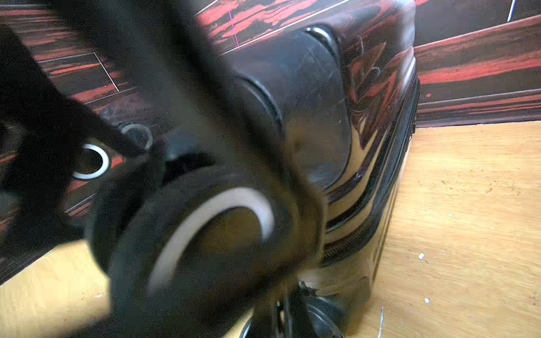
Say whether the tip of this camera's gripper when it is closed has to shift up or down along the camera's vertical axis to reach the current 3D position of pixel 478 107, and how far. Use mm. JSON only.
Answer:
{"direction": "up", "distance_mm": 162}

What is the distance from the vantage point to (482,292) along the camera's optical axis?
0.567 feet

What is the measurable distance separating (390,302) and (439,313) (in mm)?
37

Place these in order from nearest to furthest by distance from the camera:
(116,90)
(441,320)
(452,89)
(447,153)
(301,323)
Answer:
(301,323), (441,320), (447,153), (452,89), (116,90)

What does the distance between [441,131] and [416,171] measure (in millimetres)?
141

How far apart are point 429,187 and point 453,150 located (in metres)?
0.11

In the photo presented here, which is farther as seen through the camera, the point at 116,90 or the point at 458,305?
the point at 116,90

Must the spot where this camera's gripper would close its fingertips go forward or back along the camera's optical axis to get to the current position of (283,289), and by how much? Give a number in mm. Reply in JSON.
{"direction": "back", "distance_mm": 25}

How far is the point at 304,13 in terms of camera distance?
1.417 feet

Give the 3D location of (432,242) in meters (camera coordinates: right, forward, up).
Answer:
(0.188, 0.221, -0.081)

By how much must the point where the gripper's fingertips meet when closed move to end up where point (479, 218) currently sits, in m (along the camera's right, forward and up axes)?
(0.249, 0.131, -0.006)

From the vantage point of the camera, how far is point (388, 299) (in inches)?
7.47

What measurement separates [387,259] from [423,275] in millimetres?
33

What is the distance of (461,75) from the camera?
1.187ft

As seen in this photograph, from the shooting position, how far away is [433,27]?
0.35m

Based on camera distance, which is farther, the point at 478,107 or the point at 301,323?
the point at 478,107

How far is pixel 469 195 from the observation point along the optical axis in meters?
0.26

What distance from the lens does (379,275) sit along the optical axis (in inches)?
8.23

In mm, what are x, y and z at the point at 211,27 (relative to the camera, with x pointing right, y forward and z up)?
(-181, 570, 395)

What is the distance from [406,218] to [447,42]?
32.8cm

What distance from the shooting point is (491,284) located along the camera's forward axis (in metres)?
0.18

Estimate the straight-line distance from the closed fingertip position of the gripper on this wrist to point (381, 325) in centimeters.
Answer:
15.4

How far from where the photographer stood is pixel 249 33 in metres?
0.52

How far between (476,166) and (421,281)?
22.1 centimetres

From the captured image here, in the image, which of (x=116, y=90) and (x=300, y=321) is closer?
(x=300, y=321)

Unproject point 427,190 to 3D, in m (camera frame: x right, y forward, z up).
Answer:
(0.233, 0.283, -0.031)

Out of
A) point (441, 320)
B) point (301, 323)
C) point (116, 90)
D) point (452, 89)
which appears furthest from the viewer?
point (116, 90)
